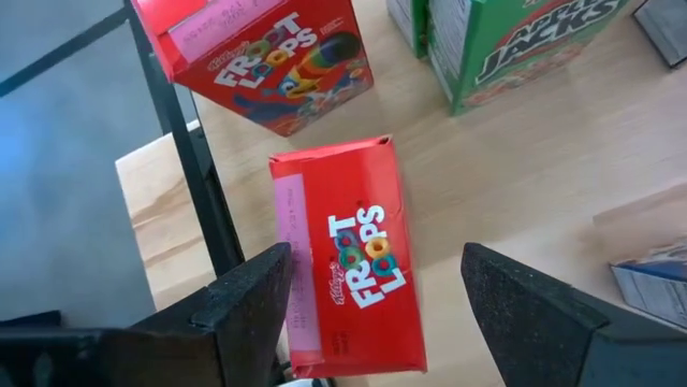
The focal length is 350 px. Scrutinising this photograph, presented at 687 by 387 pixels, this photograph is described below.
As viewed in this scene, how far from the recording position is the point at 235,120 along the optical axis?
0.25 m

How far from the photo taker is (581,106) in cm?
20.2

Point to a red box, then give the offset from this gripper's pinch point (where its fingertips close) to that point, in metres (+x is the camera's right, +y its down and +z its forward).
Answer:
(349, 253), offset (-0.009, -0.001, 0.000)

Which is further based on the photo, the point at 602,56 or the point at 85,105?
the point at 85,105

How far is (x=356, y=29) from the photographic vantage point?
15.6 centimetres

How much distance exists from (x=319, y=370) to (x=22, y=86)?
219.6 centimetres

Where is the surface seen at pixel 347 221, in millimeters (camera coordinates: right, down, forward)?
(0, 8, 111)

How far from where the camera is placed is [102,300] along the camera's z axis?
56.28 inches

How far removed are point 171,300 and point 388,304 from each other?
1.287 feet

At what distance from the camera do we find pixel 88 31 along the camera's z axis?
1.54 metres

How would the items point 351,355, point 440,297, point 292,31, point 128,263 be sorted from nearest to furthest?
point 351,355
point 292,31
point 440,297
point 128,263

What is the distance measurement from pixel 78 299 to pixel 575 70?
1854 millimetres

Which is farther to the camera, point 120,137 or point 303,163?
point 120,137

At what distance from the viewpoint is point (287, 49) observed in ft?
0.48

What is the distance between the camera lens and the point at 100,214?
57.29 inches

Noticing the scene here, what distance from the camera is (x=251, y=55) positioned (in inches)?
5.38

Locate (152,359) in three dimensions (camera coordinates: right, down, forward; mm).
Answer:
(-24, 20, 43)

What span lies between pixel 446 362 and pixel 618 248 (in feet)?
0.64
